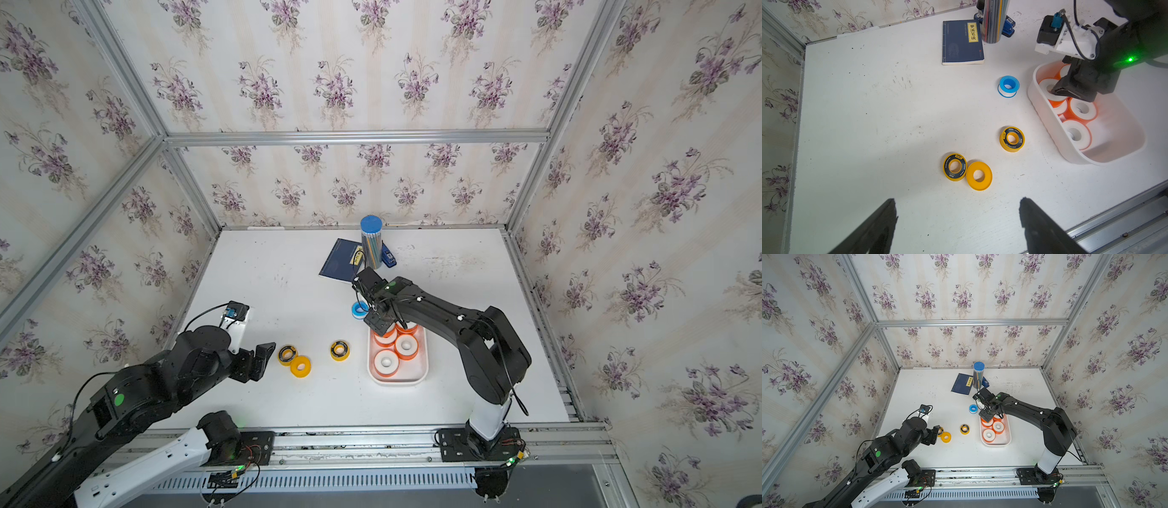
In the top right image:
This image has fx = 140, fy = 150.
### How far laterally do the gripper fingers have to travel to be aligned with the plain yellow roll at [979, 175]?
a: right: 1.4 inches b: left: 1.4 inches
a

### Is the gripper going to be short of the plain yellow roll at [979, 175] even after moving 12 inches in the direction it points?
a: No b: Yes
a

